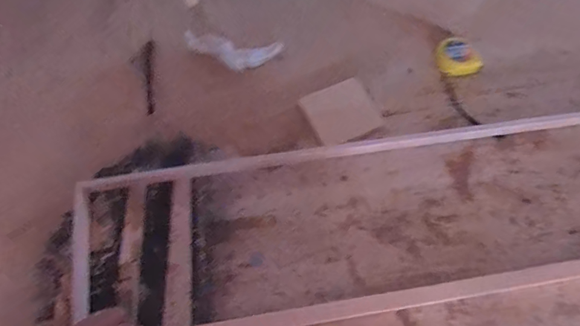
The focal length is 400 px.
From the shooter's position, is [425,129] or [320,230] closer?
[320,230]

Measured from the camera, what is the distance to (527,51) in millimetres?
676

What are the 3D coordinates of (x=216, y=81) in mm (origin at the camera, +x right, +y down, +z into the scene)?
(-125, -140, 680)

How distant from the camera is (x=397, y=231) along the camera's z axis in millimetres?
584

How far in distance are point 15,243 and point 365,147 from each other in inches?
21.82

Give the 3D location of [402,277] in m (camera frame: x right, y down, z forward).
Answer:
(0.156, 0.159, 0.553)

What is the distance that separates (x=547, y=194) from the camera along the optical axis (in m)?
0.593

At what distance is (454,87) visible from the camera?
0.671 metres

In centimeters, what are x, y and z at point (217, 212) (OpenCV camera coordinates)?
(-10.9, 7.4, 59.8)

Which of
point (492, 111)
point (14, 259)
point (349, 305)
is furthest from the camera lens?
point (492, 111)

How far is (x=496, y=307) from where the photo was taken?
52.7 cm

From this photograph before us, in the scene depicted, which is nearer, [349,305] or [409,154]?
[349,305]

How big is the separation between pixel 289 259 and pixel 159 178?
0.234 metres

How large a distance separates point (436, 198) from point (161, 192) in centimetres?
41.7

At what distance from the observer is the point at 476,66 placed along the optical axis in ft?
2.161

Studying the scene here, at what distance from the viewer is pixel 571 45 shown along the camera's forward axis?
66.6cm

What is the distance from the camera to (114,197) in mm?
607

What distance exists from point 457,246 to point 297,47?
0.422 m

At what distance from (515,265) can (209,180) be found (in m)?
0.456

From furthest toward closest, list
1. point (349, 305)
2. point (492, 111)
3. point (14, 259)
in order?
point (492, 111), point (14, 259), point (349, 305)

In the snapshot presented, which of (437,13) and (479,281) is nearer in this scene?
(479,281)

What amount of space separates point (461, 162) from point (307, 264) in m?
0.286

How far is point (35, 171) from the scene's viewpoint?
88.1cm
